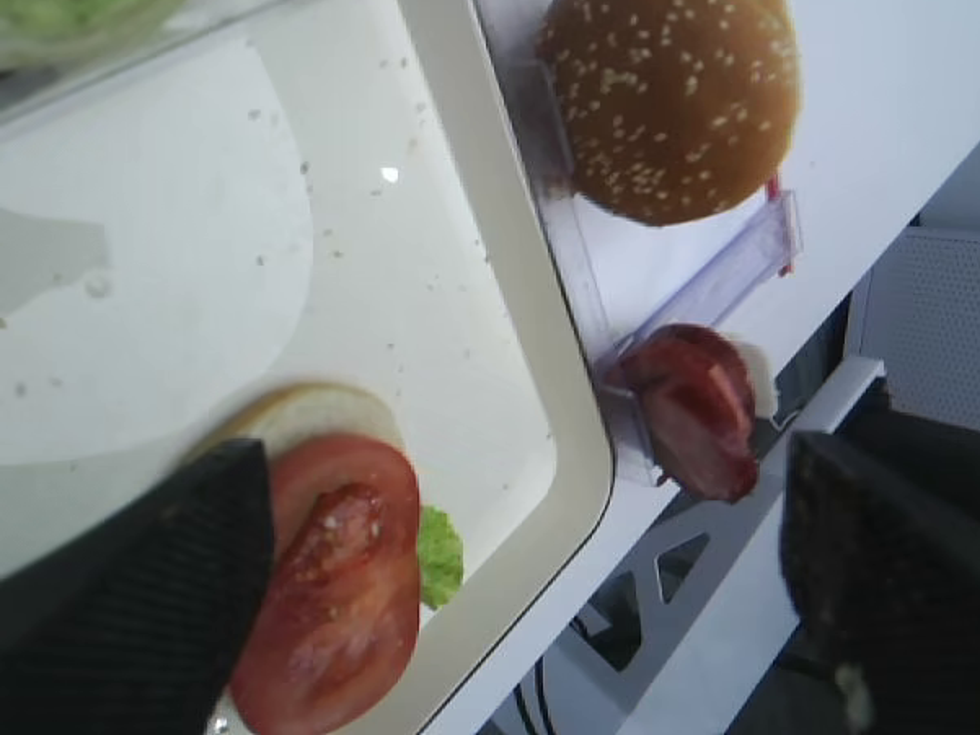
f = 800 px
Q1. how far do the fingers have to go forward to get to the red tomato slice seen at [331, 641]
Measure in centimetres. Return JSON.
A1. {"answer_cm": 7.8}

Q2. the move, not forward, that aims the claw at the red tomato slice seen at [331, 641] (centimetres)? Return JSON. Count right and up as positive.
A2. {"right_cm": -5.5, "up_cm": -10.4}

